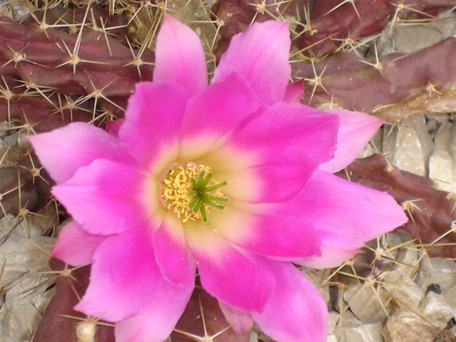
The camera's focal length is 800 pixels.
Going straight from the green pistil at (205,195) to the flower petal at (287,133) covers 0.025 metres.
Relative to the camera, the flower petal at (287,133) sits at a depth of 0.169 metres.
The depth at the green pistil at (205,195) is 0.180 metres.
